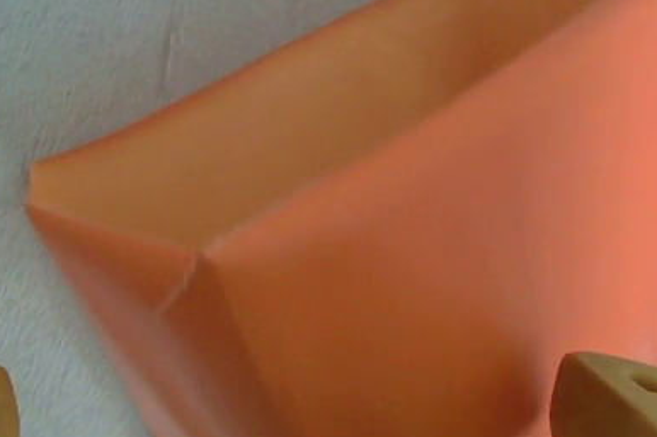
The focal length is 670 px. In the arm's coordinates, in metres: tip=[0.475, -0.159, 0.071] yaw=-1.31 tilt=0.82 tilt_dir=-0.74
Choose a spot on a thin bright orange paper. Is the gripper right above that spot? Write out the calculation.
Thin bright orange paper: at (341, 261)
Going straight down, the gripper lands at: (278, 387)
Gap right in the picture ≈ -0.005 m (measured parallel to the ground, though from here the point appears right of the landing spot)
Gap up in the picture ≈ 0.022 m
Picture right, in the arm's axes = (cos(yaw), sin(yaw)) = (cos(-1.31), sin(-1.31)) = (0.258, -0.966)
Picture up, in the arm's axes = (-sin(yaw), cos(yaw)) = (0.966, 0.258)
Move = gap right × picture right + gap up × picture up = -0.005 × (0.258, -0.966) + 0.022 × (0.966, 0.258) = (0.020, 0.011) m
Goal = tip + move = (0.475, -0.159) + (0.020, 0.011) = (0.495, -0.148) m
Length of the move = √(0.020² + 0.011²) = 0.023 m
Lined up (within 0.02 m)? 0.023 ≥ 0.02, so no
